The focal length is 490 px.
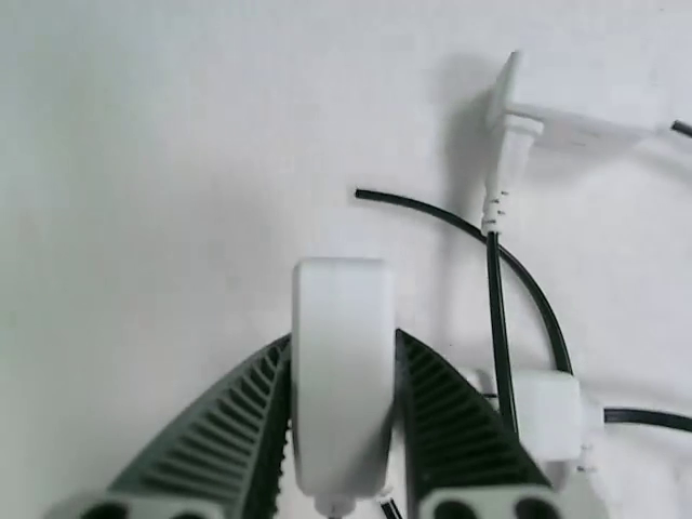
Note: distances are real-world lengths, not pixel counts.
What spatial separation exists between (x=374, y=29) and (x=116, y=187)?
0.12 meters

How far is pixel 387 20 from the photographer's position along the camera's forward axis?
0.19m

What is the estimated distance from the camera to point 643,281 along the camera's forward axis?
180 mm

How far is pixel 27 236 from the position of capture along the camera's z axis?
0.680ft

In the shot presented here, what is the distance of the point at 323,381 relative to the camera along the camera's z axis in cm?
10.7

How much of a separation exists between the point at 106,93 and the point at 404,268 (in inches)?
5.56

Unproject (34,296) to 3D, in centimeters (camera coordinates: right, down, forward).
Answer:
(-12.7, 1.8, 20.7)

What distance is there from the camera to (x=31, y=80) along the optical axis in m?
0.21

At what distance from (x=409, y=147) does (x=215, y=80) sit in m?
0.08

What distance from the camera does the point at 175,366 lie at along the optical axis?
20.2cm

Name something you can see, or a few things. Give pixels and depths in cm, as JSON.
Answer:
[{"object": "white two-prong plug", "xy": [507, 142], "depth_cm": 17.6}, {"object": "white socket block", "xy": [589, 108], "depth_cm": 16.7}]

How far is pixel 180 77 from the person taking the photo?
198 millimetres

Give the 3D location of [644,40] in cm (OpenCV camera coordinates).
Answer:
(11.4, -7.9, 18.0)

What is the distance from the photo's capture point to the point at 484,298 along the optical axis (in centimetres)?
18.8

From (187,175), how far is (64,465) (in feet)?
0.43
